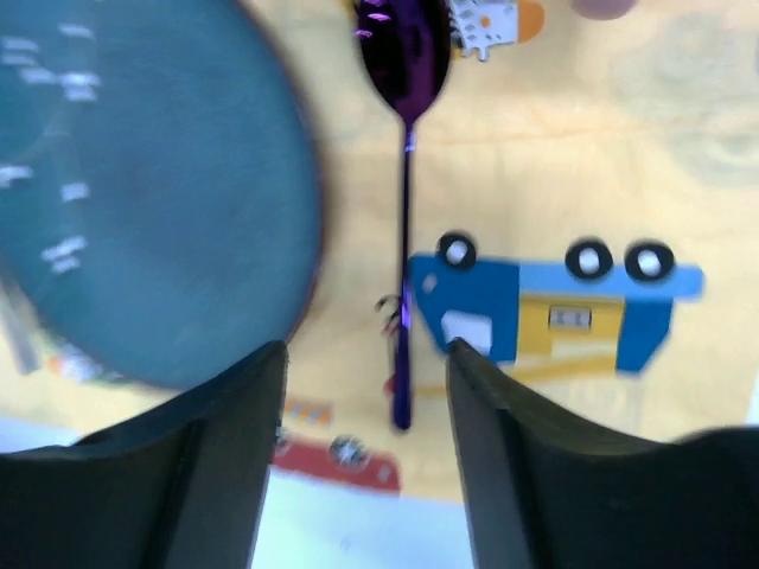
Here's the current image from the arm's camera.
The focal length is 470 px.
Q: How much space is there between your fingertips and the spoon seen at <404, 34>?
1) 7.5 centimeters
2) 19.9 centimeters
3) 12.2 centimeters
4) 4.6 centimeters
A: 3)
